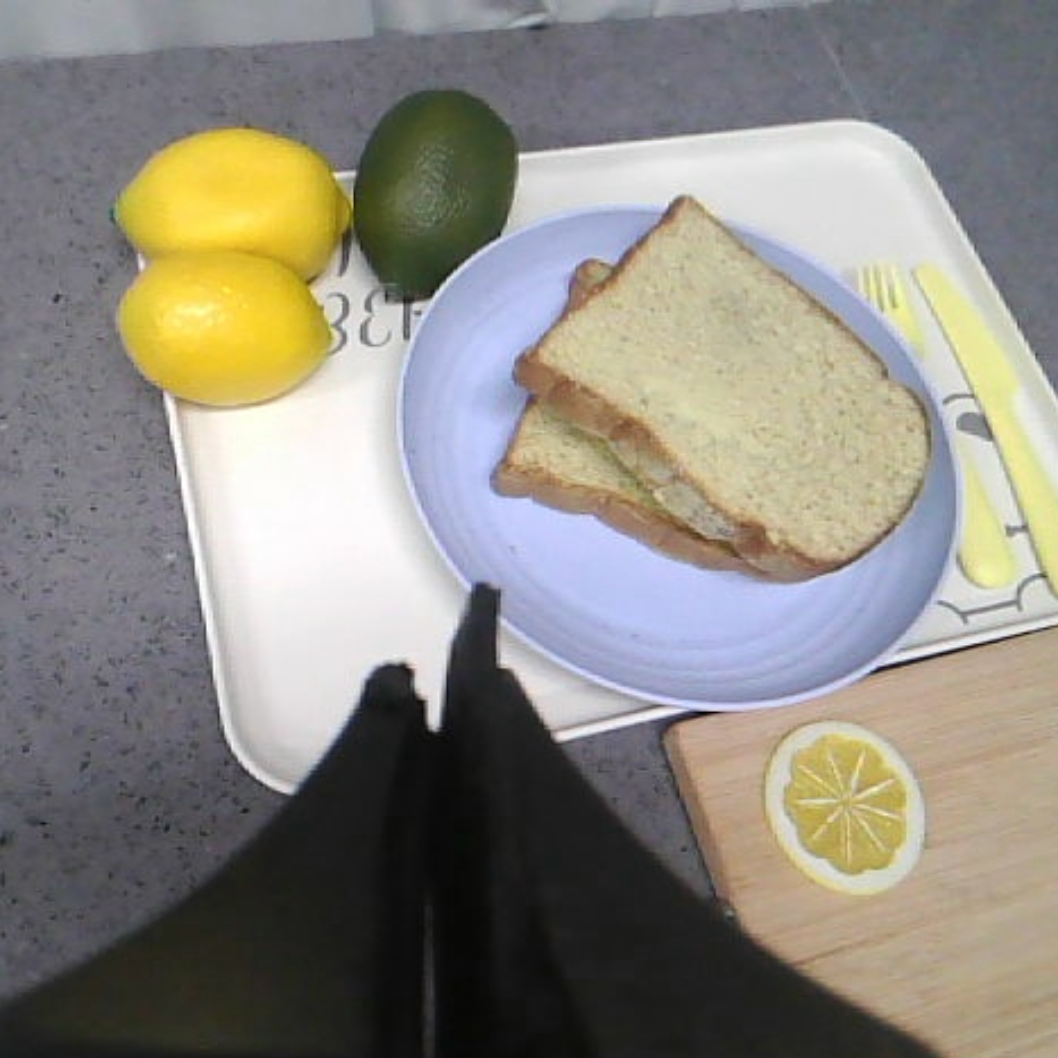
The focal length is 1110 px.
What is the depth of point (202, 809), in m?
0.375
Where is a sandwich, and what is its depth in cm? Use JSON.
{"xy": [717, 415], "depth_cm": 40.3}
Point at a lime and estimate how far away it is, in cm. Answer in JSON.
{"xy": [433, 184], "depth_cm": 43.5}
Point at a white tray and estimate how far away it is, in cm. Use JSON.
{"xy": [293, 565], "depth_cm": 41.8}
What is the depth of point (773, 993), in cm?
6.4
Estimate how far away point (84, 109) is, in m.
0.506
